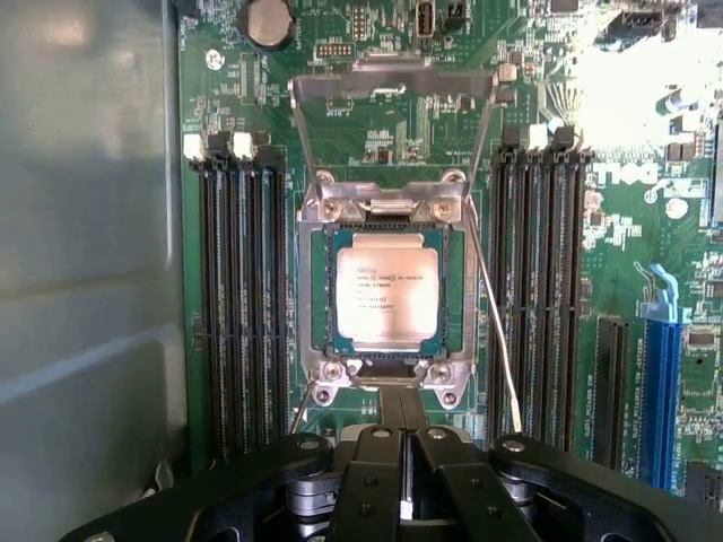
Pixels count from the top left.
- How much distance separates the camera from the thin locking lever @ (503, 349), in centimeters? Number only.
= 18.9
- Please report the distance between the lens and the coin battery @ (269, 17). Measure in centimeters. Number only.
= 18.2
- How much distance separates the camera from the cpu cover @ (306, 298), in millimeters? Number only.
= 192
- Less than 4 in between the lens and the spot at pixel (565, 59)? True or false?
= False.
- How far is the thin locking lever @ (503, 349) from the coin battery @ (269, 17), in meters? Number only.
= 0.170
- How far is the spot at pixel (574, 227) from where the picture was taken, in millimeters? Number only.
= 184
